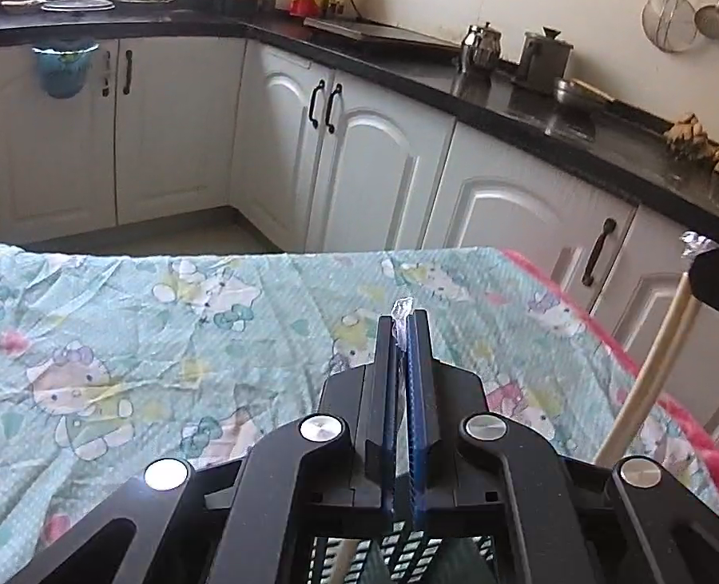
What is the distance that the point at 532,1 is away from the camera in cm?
119.2

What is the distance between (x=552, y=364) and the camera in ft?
1.707

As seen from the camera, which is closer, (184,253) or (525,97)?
(525,97)

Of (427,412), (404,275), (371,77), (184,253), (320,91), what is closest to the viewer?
(427,412)

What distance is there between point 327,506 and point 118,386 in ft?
1.285

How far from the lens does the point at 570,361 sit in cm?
52.5

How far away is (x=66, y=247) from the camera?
1336 mm

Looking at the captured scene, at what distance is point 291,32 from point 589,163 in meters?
0.936

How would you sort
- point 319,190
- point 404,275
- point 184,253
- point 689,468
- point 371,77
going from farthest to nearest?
point 184,253, point 319,190, point 371,77, point 404,275, point 689,468

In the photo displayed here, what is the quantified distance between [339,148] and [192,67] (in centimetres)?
54.6

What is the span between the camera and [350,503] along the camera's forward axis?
67 mm

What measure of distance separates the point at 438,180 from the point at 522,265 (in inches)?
13.13

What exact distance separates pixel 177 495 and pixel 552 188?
82.8cm

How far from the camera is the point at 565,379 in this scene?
50.2 cm

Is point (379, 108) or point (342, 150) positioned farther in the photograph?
point (342, 150)

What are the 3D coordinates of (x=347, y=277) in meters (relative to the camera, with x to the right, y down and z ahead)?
(-0.015, -0.017, 0.599)

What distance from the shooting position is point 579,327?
57.5 centimetres

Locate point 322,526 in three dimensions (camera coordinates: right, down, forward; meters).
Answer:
(-0.006, 0.036, 0.070)

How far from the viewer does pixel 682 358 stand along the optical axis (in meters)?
0.686

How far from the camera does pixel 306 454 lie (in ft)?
0.246

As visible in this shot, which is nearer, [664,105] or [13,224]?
[664,105]

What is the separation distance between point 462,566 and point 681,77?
124.5 centimetres

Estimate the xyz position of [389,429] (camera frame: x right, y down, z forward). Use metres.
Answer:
(0.005, 0.024, 0.083)
